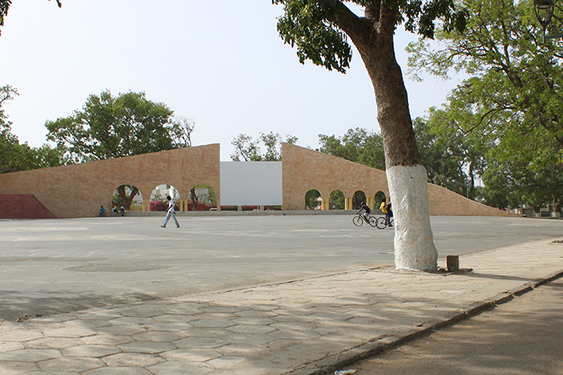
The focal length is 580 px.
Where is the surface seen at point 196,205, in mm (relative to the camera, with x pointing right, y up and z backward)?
(-9130, -2004, -63124)

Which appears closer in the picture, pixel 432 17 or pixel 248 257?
pixel 432 17

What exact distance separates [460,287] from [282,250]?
693 cm

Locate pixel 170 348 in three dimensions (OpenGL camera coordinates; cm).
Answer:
(-90, -130, -469)

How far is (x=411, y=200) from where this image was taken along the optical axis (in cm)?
967

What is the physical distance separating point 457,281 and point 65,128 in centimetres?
6146

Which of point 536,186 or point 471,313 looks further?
point 536,186

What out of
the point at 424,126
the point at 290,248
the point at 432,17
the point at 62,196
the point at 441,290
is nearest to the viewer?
the point at 441,290

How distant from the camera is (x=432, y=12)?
9.91 metres

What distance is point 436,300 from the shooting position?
705 cm

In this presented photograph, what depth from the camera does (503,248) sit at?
1632 cm

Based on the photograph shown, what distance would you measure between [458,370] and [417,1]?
24.1 ft

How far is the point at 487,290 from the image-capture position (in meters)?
7.92

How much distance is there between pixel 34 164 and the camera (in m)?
58.9

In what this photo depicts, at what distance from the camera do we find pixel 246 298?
708cm

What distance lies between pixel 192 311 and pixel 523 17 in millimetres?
19340

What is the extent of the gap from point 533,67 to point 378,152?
53.9 m

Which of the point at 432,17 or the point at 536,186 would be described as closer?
the point at 432,17

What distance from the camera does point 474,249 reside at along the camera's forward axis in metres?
15.5

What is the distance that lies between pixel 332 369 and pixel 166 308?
8.84ft

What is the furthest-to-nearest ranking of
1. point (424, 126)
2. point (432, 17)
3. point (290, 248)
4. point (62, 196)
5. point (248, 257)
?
point (424, 126) > point (62, 196) > point (290, 248) > point (248, 257) > point (432, 17)

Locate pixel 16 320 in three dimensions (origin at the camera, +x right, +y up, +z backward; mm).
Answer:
(-2577, -1299, -5753)

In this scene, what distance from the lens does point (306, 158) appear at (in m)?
60.0
